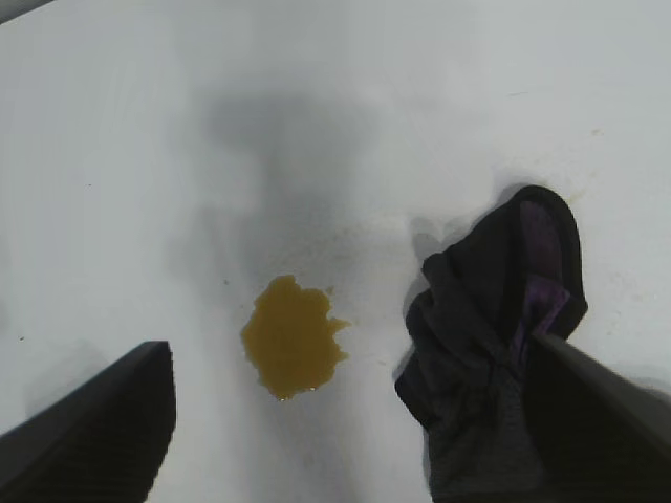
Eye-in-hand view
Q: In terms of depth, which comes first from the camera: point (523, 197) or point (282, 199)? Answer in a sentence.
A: Point (523, 197) is closer to the camera.
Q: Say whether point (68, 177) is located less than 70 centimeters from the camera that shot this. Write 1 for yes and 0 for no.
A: 1
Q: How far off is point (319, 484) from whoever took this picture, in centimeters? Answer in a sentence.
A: It's 28.9 centimeters away.
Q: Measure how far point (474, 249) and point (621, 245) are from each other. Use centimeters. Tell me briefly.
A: 6.1 centimeters or so.
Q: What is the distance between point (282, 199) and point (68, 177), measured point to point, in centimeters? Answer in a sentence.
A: I get 17.1 centimeters.
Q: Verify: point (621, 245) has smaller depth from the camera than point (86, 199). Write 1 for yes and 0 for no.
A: 1
